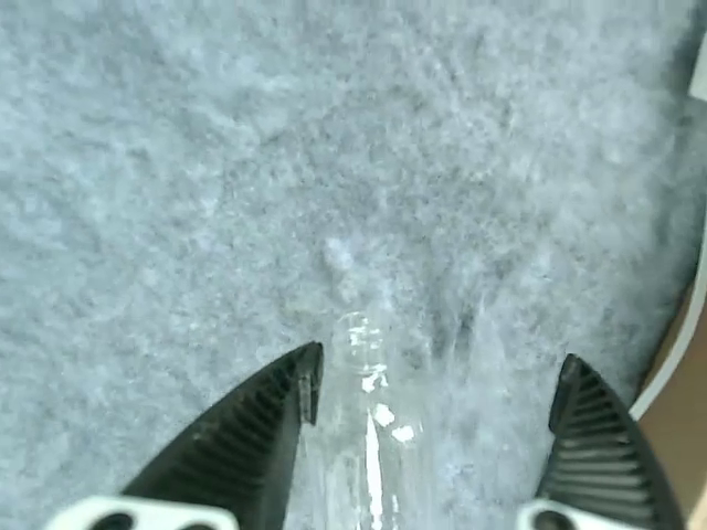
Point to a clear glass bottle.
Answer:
(370, 436)

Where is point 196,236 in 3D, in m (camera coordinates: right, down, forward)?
(-0.053, -0.009, 0.155)

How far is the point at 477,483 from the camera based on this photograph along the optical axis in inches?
7.37

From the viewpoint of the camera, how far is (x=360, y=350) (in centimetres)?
16.9

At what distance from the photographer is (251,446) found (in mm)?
92

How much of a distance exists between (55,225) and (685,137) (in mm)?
195

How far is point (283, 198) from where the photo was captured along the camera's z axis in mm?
153

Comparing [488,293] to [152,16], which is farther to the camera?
[488,293]

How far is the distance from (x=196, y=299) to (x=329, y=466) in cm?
7.7

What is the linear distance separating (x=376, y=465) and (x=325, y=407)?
3.0 centimetres

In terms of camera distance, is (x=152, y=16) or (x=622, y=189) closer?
(x=152, y=16)

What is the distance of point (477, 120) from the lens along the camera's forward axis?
14.9 cm

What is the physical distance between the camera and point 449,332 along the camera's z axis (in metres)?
0.168

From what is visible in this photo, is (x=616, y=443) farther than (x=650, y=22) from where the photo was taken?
No

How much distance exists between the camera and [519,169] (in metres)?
0.153

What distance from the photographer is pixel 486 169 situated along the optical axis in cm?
15.3

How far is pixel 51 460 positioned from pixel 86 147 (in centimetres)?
11.1

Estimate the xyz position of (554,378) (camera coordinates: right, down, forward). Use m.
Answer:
(0.066, 0.040, 0.175)
